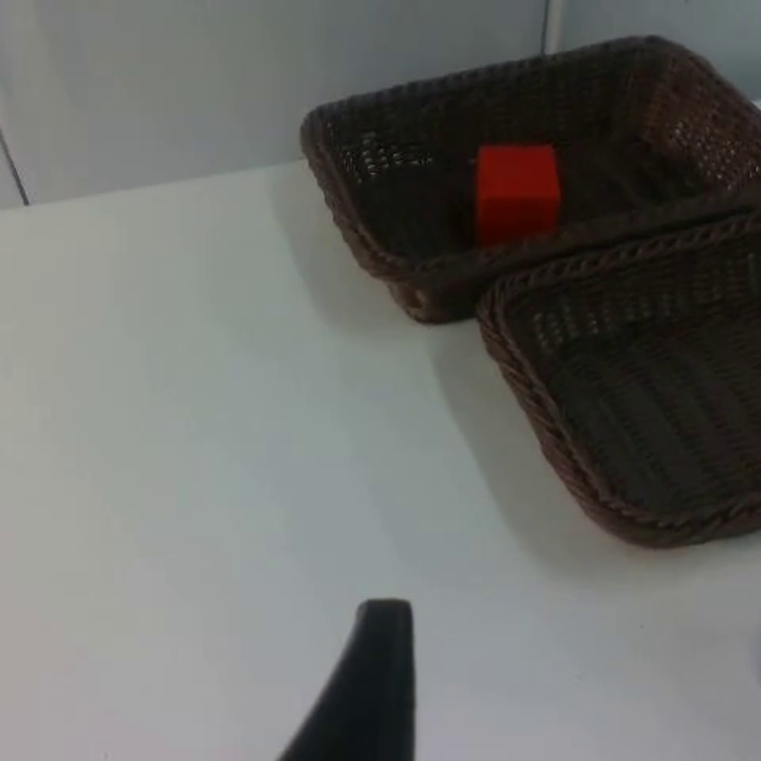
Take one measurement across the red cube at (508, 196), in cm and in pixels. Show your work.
Real size: about 5.0 cm
Edges: (478, 196), (560, 196)
Size in the image = 560 - 478 = 82 px
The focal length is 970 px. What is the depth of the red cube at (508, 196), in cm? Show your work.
Depth = focal length * real size / size in the image = 970 * 5.0 / 82 = 59.1 cm
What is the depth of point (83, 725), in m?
0.46
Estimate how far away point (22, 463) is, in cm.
56.3
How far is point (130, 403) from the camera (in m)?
0.59
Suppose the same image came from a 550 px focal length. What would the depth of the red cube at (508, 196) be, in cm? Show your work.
Depth = focal length * real size / size in the image = 550 * 5.0 / 82 = 33.5 cm
